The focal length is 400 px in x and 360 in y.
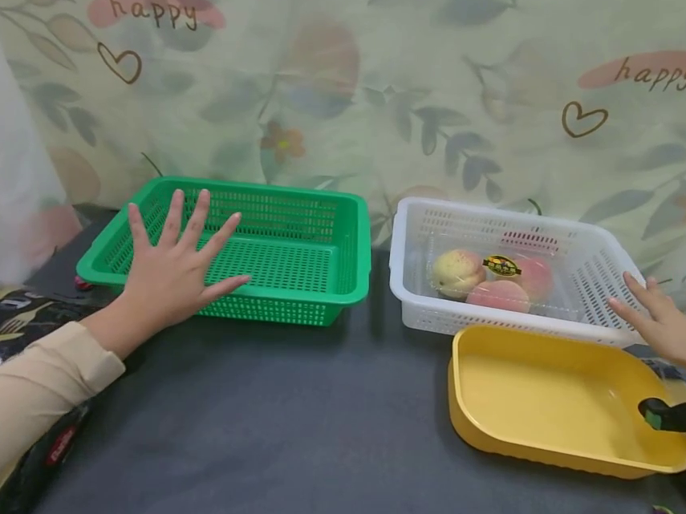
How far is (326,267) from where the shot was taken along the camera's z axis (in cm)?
66.0

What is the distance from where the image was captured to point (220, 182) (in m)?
0.643

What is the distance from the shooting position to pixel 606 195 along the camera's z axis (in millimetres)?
632

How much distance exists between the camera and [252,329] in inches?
21.72

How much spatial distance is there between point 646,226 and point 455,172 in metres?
0.321

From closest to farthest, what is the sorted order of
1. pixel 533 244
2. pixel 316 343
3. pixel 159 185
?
1. pixel 316 343
2. pixel 159 185
3. pixel 533 244

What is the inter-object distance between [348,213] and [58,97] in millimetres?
471

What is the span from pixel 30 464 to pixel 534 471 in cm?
50.3

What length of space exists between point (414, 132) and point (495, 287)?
275 millimetres

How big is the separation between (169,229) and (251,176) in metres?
0.274

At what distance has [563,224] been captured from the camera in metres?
0.667

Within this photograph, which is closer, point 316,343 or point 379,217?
point 316,343

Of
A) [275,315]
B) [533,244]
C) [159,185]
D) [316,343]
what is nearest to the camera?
[275,315]

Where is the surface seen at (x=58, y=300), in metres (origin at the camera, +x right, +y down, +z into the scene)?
(-0.361, 0.061, 0.498)

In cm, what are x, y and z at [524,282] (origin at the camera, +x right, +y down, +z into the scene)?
(26.0, 4.1, 57.6)

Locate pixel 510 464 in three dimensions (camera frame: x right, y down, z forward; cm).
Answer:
(18.5, 25.4, 43.9)

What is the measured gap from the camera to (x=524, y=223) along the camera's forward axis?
0.674 metres

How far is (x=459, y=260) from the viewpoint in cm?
58.8

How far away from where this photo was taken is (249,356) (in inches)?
20.27

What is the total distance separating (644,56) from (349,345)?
534 millimetres

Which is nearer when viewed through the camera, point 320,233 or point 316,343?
point 316,343

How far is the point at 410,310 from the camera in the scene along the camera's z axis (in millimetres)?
542

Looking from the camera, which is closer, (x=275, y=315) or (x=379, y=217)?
(x=275, y=315)
